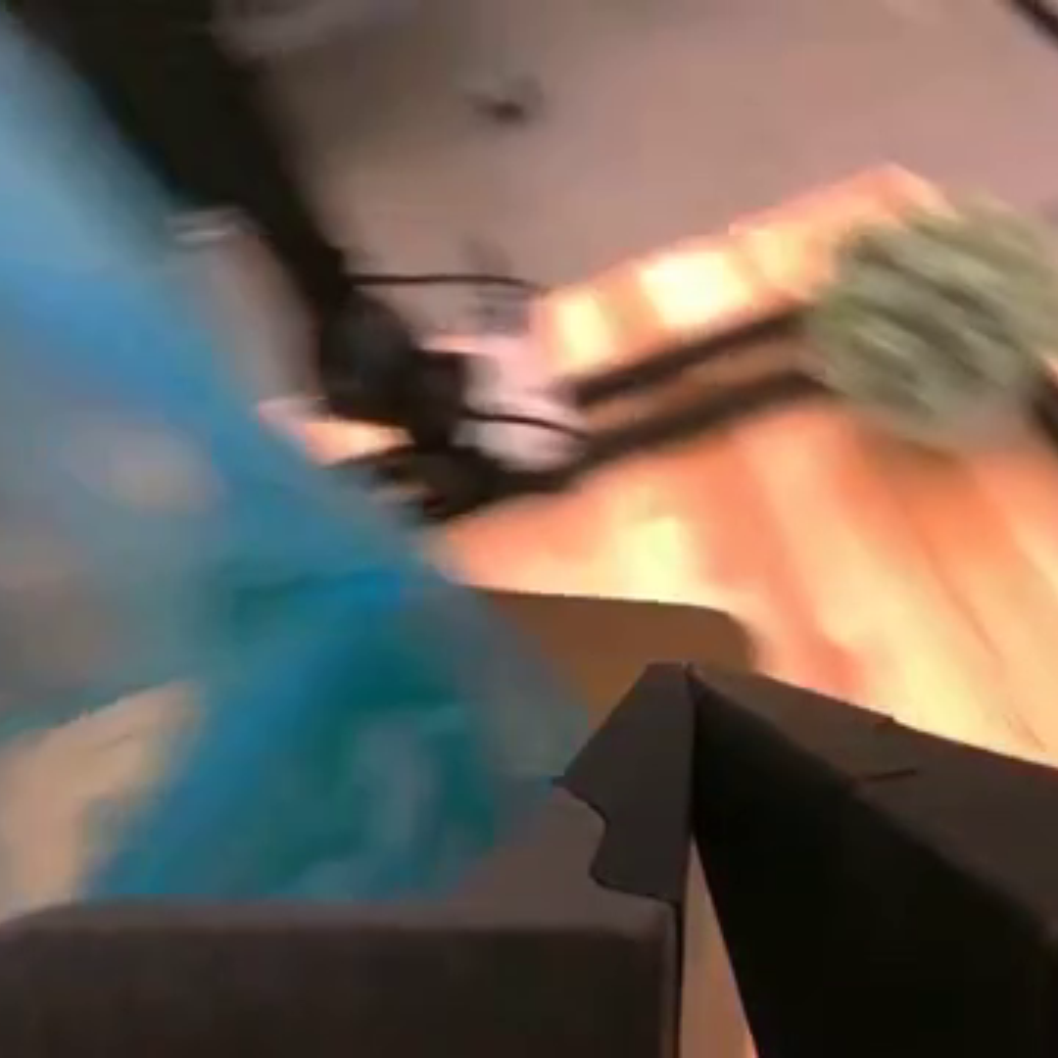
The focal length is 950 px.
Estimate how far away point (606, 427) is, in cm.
65.6
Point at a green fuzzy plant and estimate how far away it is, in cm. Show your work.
Pixel: (944, 312)
Opposite edges: (859, 406), (1033, 223)
Size in the image = √((1033 − 859)² + (406 − 223)²) = 253 px
Physical size ≈ 13.2 cm
Distance from the camera = focal length × physical size ÷ size in the image = 950 × 13.2 ÷ 253 = 49.6 cm
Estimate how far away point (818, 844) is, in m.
0.064
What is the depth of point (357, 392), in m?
0.528
